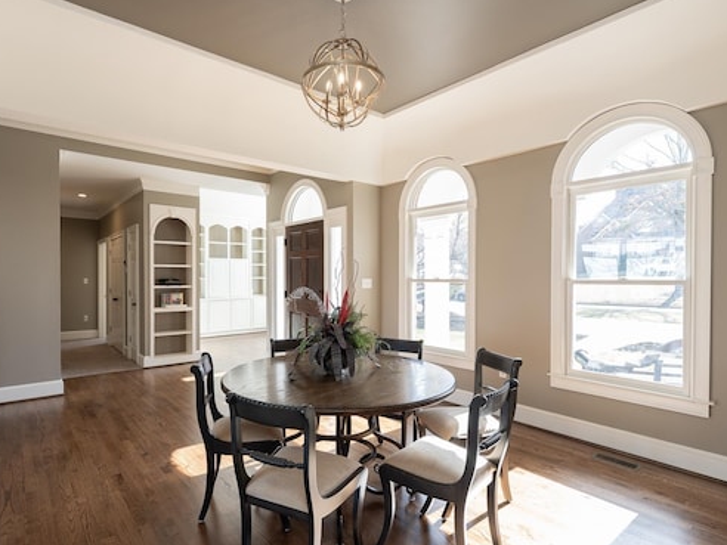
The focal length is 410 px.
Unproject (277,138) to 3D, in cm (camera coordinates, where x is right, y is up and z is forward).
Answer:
(-87, 132, 403)

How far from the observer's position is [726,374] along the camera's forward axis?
9.52 ft

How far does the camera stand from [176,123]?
11.1 feet

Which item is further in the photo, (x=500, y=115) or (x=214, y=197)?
(x=214, y=197)

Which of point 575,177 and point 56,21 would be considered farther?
point 575,177

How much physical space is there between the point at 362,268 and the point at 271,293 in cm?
202

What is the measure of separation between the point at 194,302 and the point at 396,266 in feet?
11.1

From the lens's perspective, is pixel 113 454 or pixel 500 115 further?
pixel 500 115

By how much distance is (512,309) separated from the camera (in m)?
3.93

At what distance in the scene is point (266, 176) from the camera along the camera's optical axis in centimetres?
633

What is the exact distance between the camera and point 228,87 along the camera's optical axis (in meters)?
3.51

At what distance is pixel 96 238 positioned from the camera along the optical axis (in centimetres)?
885

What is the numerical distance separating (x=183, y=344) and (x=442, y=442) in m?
5.36

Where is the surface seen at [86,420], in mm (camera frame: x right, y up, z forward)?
(-2595, -1383, 3602)

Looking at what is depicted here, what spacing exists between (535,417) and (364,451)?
1.65 metres

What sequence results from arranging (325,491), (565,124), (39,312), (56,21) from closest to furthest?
1. (325,491)
2. (56,21)
3. (565,124)
4. (39,312)

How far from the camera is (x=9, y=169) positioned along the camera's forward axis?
400 cm

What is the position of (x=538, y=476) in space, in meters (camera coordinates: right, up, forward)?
(1.16, -1.37, 2.82)

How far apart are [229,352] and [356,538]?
221 inches

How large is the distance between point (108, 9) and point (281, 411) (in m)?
2.87

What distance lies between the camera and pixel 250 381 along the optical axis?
221 cm

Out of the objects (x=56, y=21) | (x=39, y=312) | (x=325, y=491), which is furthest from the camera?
(x=39, y=312)

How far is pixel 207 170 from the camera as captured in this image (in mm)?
5602
